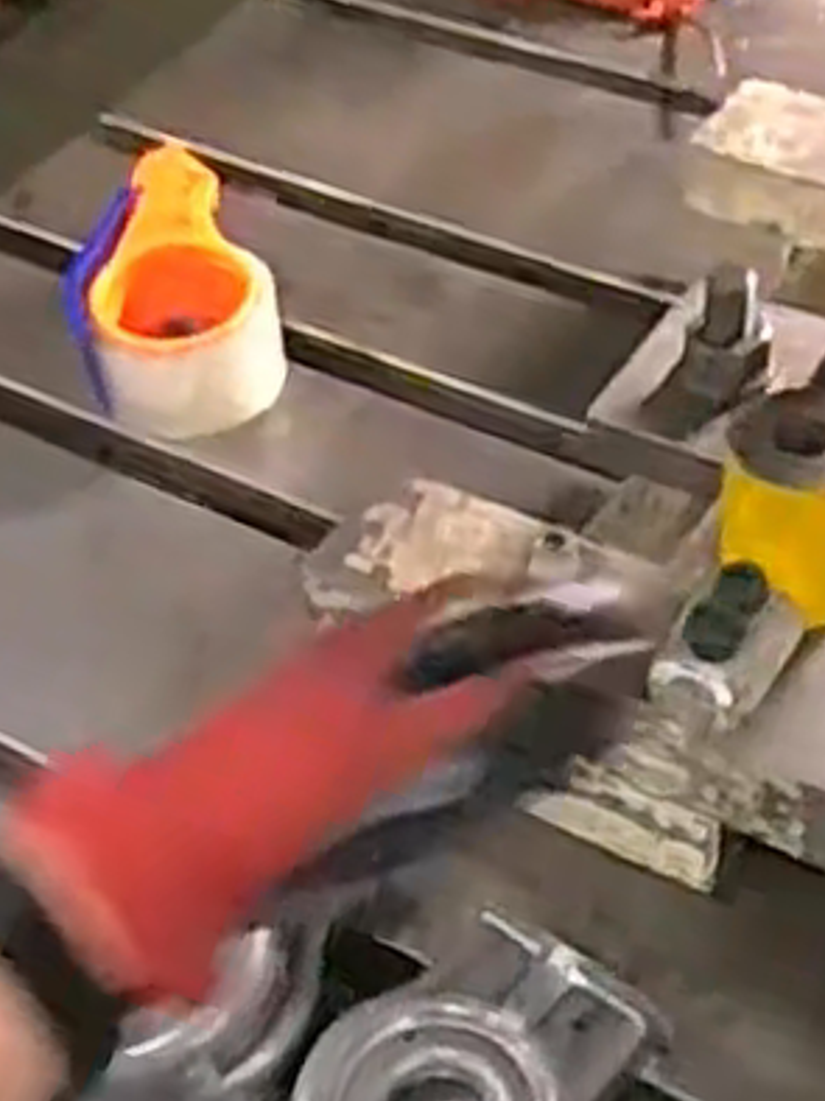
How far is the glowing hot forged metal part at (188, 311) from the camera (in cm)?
90.7
